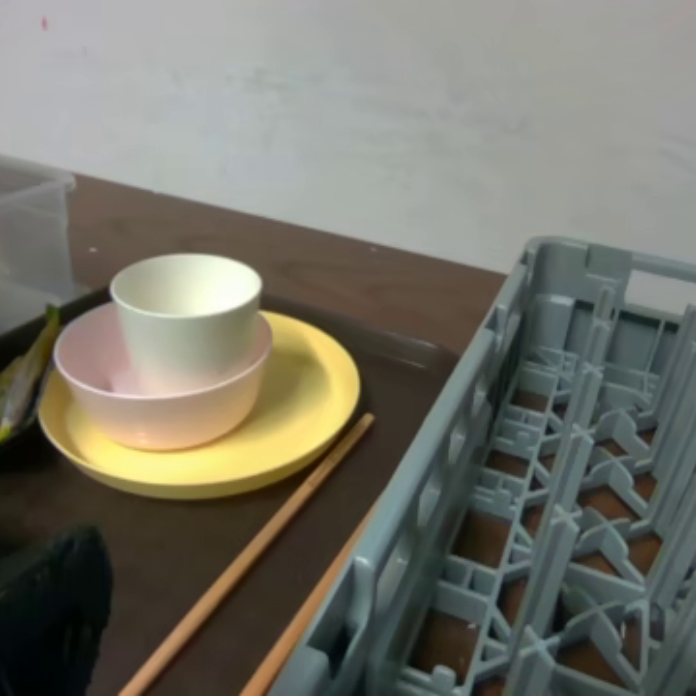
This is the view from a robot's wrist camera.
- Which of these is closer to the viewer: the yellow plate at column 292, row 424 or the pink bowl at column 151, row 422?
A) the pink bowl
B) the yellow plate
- A
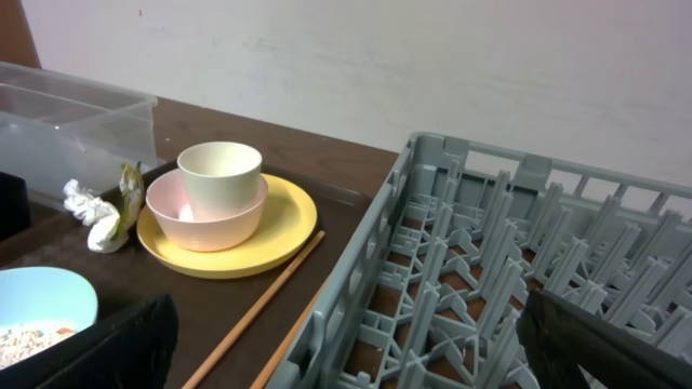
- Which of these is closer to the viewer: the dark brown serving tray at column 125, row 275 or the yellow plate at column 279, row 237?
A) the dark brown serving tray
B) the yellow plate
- A
